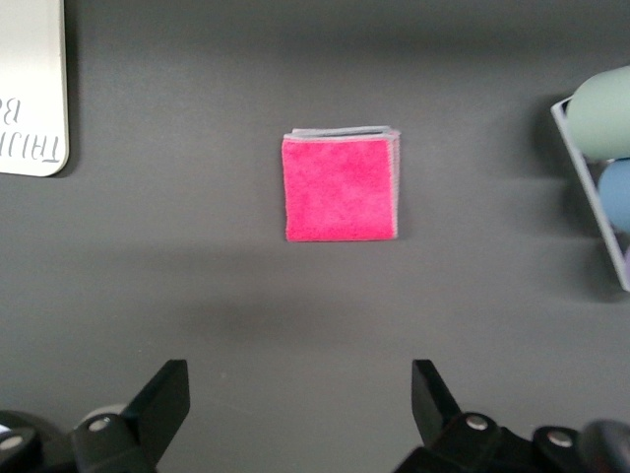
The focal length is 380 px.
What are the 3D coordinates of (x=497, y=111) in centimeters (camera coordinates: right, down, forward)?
(18.8, -13.2, 39.6)

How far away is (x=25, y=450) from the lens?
3.73 inches

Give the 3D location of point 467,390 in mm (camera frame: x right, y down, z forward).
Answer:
(178, 183, 453)

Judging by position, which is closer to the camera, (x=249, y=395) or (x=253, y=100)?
(x=253, y=100)

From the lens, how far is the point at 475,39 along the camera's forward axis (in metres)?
0.385

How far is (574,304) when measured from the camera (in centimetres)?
42.5

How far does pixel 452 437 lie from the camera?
99mm

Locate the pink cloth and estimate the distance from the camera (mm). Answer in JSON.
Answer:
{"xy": [342, 190], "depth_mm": 406}

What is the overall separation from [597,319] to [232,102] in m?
0.474

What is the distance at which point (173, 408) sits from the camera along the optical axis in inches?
5.38

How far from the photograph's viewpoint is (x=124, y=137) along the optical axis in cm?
43.4

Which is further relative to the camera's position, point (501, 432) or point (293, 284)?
point (293, 284)

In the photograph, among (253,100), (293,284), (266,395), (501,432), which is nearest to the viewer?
(501,432)

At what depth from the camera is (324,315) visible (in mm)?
451

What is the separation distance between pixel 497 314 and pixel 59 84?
22.12 inches

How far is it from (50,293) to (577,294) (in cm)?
63.2

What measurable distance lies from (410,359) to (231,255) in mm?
245

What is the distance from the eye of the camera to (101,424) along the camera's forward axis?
10.5 centimetres
